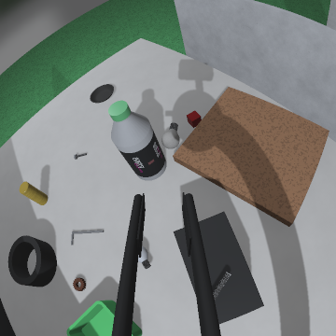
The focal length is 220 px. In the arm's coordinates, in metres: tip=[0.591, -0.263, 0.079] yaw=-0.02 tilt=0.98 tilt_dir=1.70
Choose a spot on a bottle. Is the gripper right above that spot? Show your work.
Bottle: at (136, 142)
Going straight down, the gripper lands at: (192, 244)
Offset right in the picture ≈ -0.070 m
Offset up in the picture ≈ 0.149 m
Picture right, in the arm's axes = (cos(yaw), sin(yaw)) = (cos(-0.02), sin(-0.02)) = (1.000, -0.020)
Picture up, in the arm's axes = (-sin(yaw), cos(yaw)) = (0.020, 1.000)
Move = offset right × picture right + offset up × picture up = -0.070 × (1.000, -0.020) + 0.149 × (0.020, 1.000) = (-0.067, 0.150) m
Target = tip + move = (0.591, -0.263) + (-0.067, 0.150) = (0.524, -0.113) m
Distance to move = √((-0.067)² + 0.150²) = 0.164 m
Lined up (within 0.02 m)? 0.164 ≥ 0.02, so no
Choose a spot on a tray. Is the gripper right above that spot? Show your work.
Tray: at (98, 321)
Going straight down, the gripper lands at: (192, 244)
Offset right in the picture ≈ -0.178 m
Offset up in the picture ≈ -0.124 m
Picture right, in the arm's axes = (cos(yaw), sin(yaw)) = (cos(-0.02), sin(-0.02)) = (1.000, -0.020)
Picture up, in the arm's axes = (-sin(yaw), cos(yaw)) = (0.020, 1.000)
Move = offset right × picture right + offset up × picture up = -0.178 × (1.000, -0.020) + (-0.124) × (0.020, 1.000) = (-0.180, -0.120) m
Target = tip + move = (0.591, -0.263) + (-0.180, -0.120) = (0.411, -0.383) m
Distance to move = √((-0.180)² + (-0.120)²) = 0.216 m
Lined up (within 0.02 m)? 0.216 ≥ 0.02, so no
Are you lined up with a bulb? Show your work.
Bulb: at (144, 259)
Going straight down, the gripper lands at: (192, 244)
Offset right in the picture ≈ -0.087 m
Offset up in the picture ≈ -0.008 m
Picture right, in the arm's axes = (cos(yaw), sin(yaw)) = (cos(-0.02), sin(-0.02)) = (1.000, -0.020)
Picture up, in the arm's axes = (-sin(yaw), cos(yaw)) = (0.020, 1.000)
Move = offset right × picture right + offset up × picture up = -0.087 × (1.000, -0.020) + (-0.008) × (0.020, 1.000) = (-0.087, -0.006) m
Target = tip + move = (0.591, -0.263) + (-0.087, -0.006) = (0.504, -0.269) m
Distance to move = √((-0.087)² + (-0.006)²) = 0.087 m
Lined up (within 0.02 m)? 0.087 ≥ 0.02, so no
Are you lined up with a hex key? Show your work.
Hex key: at (86, 232)
Going straight down, the gripper lands at: (192, 244)
Offset right in the picture ≈ -0.211 m
Offset up in the picture ≈ 0.046 m
Picture right, in the arm's axes = (cos(yaw), sin(yaw)) = (cos(-0.02), sin(-0.02)) = (1.000, -0.020)
Picture up, in the arm's axes = (-sin(yaw), cos(yaw)) = (0.020, 1.000)
Move = offset right × picture right + offset up × picture up = -0.211 × (1.000, -0.020) + 0.046 × (0.020, 1.000) = (-0.210, 0.050) m
Target = tip + move = (0.591, -0.263) + (-0.210, 0.050) = (0.381, -0.213) m
Distance to move = √((-0.210)² + 0.050²) = 0.216 m
Lined up (within 0.02 m)? 0.216 ≥ 0.02, so no
